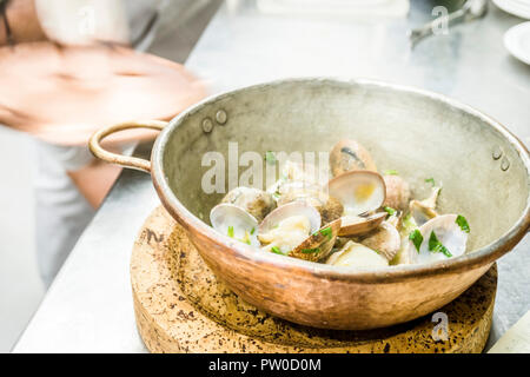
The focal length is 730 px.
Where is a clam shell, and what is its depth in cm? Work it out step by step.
Location: (315, 200)
Edge pixels: (285, 192), (343, 211)
Span in pixels = √((343 - 285)² + (211 - 192)²) = 61 px
Real span ≈ 4.7 cm
Distance from the camera = focal length · real span / span in pixels = 730 · 4.7 / 61 = 56.2 cm
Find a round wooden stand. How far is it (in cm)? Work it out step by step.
Location: (247, 328)
Edge pixels: (134, 289), (484, 338)
Span in pixels = √((484 - 134)² + (338 - 289)²) = 353 px
Real span ≈ 24.7 cm
Distance from the camera = focal length · real span / span in pixels = 730 · 24.7 / 353 = 51.1 cm
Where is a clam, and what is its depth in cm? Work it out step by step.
Location: (298, 232)
Edge pixels: (259, 225), (335, 238)
Span in pixels = √((335 - 259)² + (238 - 225)²) = 77 px
Real span ≈ 5.5 cm
Distance from the camera = focal length · real span / span in pixels = 730 · 5.5 / 77 = 52.1 cm
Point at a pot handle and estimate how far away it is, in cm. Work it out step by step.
Location: (119, 157)
Edge pixels: (91, 151), (166, 124)
Span in pixels = √((166 - 91)² + (151 - 124)²) = 80 px
Real span ≈ 5.8 cm
Distance from the camera = focal length · real span / span in pixels = 730 · 5.8 / 80 = 52.9 cm
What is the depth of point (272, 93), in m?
0.610
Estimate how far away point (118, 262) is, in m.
0.598
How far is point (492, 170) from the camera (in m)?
0.555
